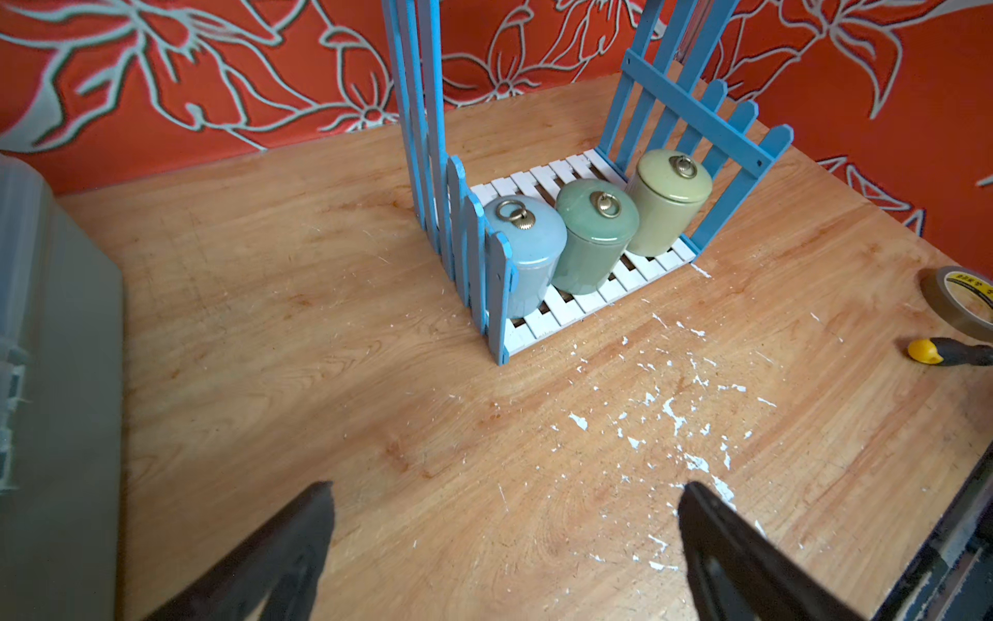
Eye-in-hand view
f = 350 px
The distance from the fingertips to the olive canister near column 598, row 212 is 26 cm.
